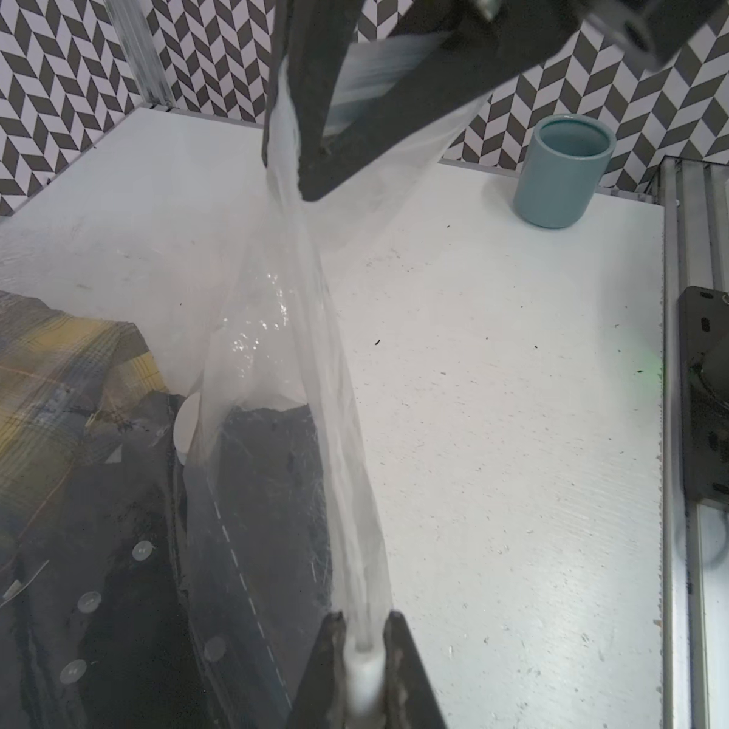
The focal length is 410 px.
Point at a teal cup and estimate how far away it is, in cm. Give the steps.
Pixel: (572, 143)
Edges: (525, 159), (598, 182)
Apparent size = sqrt((598 - 525)^2 + (182 - 159)^2) = 77 px
Real size ≈ 6.7 cm
Distance = focal length * real size / apparent size = 410 * 6.7 / 77 = 35.7 cm
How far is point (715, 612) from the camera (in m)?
0.24
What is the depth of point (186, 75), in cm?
61.5
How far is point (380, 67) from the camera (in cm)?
11.1
